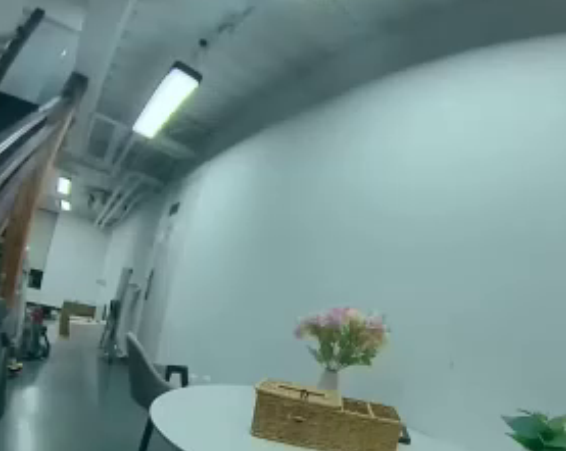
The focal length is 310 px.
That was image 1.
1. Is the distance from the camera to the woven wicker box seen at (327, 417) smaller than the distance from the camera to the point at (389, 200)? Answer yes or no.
Yes
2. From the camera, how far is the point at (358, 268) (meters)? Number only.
1.14
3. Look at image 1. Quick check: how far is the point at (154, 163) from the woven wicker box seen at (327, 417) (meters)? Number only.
4.44
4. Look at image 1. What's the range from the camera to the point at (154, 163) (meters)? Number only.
4.41
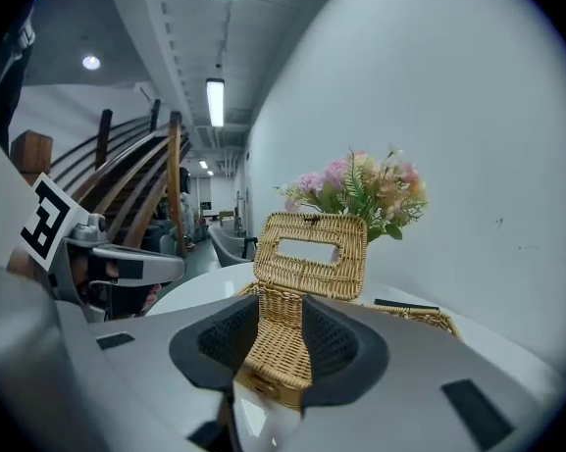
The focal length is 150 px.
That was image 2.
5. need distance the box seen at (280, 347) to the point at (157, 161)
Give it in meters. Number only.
2.30
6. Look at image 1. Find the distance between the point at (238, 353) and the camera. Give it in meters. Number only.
1.58
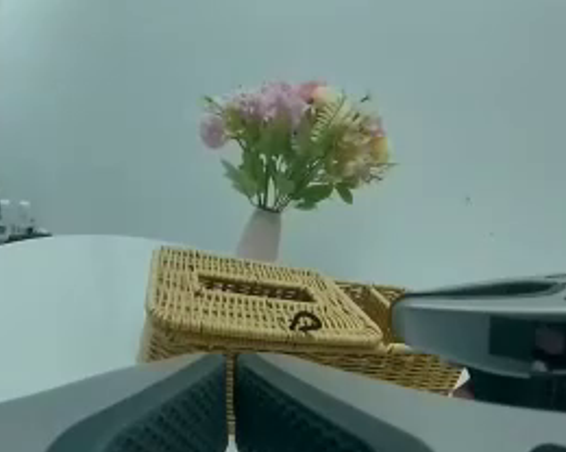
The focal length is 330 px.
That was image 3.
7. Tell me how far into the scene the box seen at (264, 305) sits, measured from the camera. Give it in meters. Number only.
0.25
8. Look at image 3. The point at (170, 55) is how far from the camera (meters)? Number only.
0.77
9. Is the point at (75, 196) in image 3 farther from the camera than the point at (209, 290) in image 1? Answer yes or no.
No
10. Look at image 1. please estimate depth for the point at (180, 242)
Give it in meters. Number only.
3.11
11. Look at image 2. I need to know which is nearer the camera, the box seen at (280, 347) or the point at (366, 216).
box seen at (280, 347)
